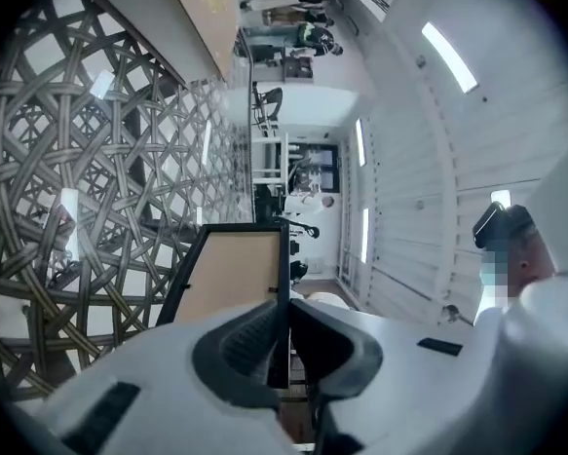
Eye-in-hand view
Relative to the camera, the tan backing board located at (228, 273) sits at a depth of 12 centimetres.
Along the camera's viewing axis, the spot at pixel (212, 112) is 19 centimetres out.
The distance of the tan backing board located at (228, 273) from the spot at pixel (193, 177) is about 14 centimetres.
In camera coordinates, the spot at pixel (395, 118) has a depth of 215 centimetres.
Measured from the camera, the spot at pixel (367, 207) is 329 centimetres away.
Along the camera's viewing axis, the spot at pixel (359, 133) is 292 centimetres out.
